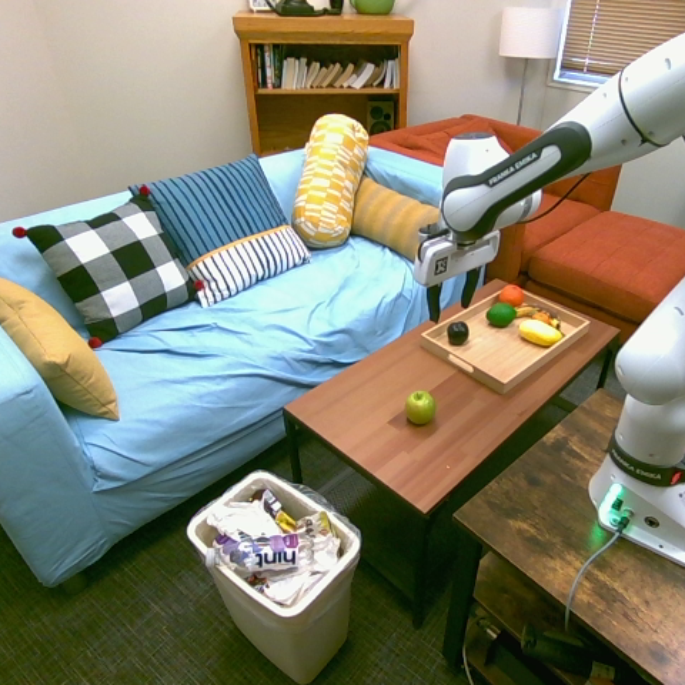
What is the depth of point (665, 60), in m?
0.657
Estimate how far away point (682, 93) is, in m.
0.658
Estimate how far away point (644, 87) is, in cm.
67.7
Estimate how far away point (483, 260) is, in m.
1.106
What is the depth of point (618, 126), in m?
0.716
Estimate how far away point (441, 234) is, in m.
1.006
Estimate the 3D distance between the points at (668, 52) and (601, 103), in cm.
9.1
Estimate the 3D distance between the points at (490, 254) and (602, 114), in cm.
41.7
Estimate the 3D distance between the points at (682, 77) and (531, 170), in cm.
20.3
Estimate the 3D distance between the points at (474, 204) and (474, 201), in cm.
0.4
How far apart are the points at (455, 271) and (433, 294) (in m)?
0.061
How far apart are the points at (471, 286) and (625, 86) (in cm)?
49.9
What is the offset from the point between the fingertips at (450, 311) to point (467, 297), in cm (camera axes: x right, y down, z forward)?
3.5, -2.9, 0.8
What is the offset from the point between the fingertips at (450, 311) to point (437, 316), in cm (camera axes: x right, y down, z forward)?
-2.9, 1.0, -4.0
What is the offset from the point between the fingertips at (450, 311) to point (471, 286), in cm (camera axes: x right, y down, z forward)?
4.2, -5.1, -1.0
